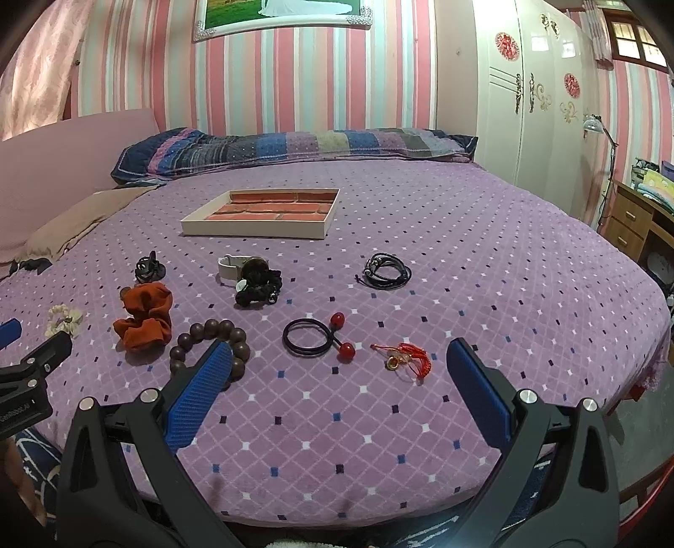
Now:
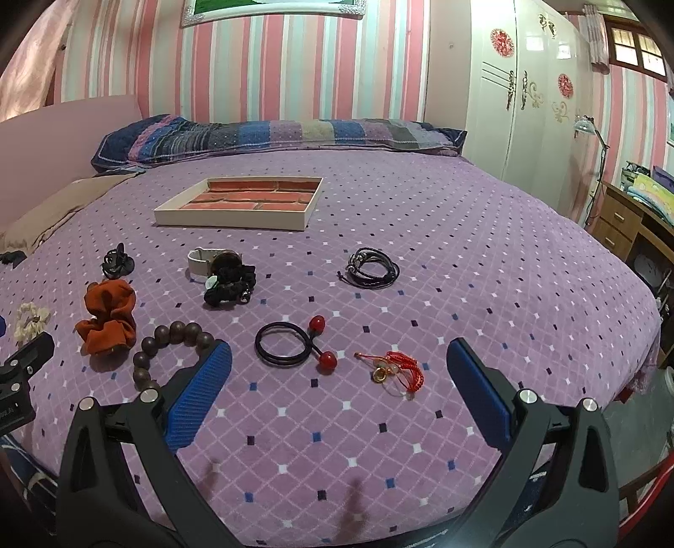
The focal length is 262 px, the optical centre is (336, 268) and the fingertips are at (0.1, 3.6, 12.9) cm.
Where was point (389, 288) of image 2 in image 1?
[401, 289]
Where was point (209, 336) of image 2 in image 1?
[241, 331]
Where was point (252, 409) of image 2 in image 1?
[280, 393]
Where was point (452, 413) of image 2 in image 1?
[457, 399]
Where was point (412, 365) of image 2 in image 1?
[421, 355]
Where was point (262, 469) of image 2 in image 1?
[287, 446]
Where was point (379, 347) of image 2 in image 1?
[393, 340]
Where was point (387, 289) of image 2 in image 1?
[400, 289]
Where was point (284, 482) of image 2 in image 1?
[307, 458]
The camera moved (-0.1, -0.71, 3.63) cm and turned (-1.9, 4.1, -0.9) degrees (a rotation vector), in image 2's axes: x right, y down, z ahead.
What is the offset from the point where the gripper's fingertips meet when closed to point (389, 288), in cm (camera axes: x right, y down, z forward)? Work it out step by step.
Match in image 1: (401, 289)
Lens distortion: small
With the camera's turn undone = (401, 289) rotated by (1.9, -4.1, 0.9) degrees = (381, 281)
Disparity in x = 381 - 389 = -8 px, too small to triangulate
Depth by eye: about 31.1 cm
Right of the camera = (x - centre x) * depth / focal length = (389 - 336) * 31.1 / 262 = 6.3 cm
Down from the camera = (y - centre y) * depth / focal length = (288 - 268) * 31.1 / 262 = 2.4 cm
From the fingertips = (right, down, depth) - fingertips = (6.3, 2.4, 31.1) - (0.1, 3.6, 12.9) = (6.2, -1.2, 18.2) cm
Between the fingers? no
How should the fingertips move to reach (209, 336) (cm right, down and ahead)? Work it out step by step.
Match in image 1: (241, 331)
Lens distortion: too large to triangulate
Depth by eye: about 22.1 cm
Right of the camera: about -12.1 cm
Down from the camera: about 6.5 cm
From the fingertips = (right, down, depth) - fingertips = (-12.1, 6.5, 22.1) - (0.1, 3.6, 12.9) = (-12.2, 2.9, 9.2) cm
Between the fingers? no
